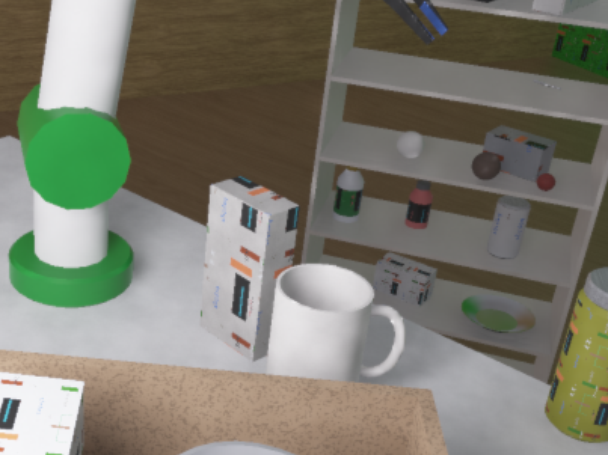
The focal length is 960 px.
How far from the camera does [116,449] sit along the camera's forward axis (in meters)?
0.73

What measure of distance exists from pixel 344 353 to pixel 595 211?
1240 millimetres

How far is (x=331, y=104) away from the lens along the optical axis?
2.04 metres

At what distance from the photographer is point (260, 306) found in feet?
2.97

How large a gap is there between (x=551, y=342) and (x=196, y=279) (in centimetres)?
126.6

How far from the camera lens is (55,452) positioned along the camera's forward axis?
0.57 meters

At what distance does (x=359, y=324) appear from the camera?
0.84m

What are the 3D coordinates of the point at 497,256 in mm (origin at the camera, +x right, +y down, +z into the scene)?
(404, 63, 2094)

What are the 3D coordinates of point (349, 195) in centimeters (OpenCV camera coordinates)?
(9.8, -7.1, 213.8)

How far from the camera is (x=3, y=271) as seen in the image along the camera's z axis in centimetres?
102.9

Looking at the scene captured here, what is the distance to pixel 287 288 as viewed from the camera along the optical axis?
0.88 m

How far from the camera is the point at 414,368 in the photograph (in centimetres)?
96.2

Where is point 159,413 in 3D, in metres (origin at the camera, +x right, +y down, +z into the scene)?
(-0.109, 0.141, 0.712)

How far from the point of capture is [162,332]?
96.1cm
